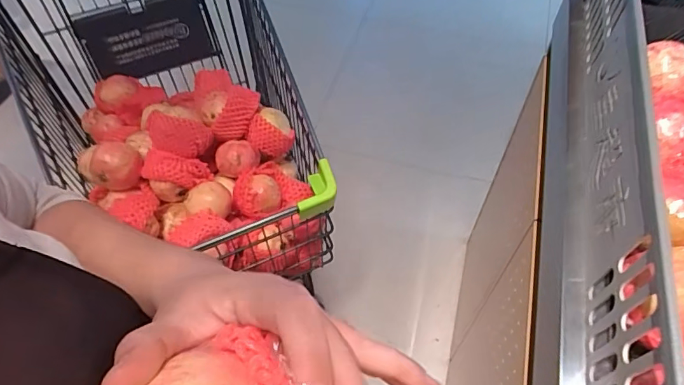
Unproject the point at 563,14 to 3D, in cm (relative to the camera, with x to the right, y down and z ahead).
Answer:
(38.7, -31.1, 80.8)

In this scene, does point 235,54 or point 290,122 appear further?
point 235,54

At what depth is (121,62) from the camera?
1.030 metres

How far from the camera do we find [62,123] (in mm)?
859

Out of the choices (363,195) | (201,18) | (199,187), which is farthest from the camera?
(363,195)

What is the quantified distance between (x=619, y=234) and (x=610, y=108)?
16.9cm

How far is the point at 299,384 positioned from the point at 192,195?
628mm

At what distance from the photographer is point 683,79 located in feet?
1.590

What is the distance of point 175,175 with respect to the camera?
2.507 ft

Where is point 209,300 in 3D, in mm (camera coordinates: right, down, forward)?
(-61, 50, 214)

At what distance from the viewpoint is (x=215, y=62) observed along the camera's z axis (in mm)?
1100

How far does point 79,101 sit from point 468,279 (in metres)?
1.146

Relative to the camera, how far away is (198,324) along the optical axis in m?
0.207

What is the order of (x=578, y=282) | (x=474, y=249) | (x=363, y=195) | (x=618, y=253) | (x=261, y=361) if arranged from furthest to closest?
(x=363, y=195), (x=474, y=249), (x=578, y=282), (x=618, y=253), (x=261, y=361)

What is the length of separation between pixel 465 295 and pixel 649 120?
1.040m

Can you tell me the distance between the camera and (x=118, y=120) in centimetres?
95.2

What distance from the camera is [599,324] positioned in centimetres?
41.2

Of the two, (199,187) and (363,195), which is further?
(363,195)

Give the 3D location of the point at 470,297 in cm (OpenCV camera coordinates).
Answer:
(38.0, 30.8, 136.4)

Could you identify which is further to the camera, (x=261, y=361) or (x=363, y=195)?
(x=363, y=195)

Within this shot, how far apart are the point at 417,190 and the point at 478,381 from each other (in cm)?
68.5

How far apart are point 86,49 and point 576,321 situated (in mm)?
1044

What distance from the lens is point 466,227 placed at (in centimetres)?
149.6
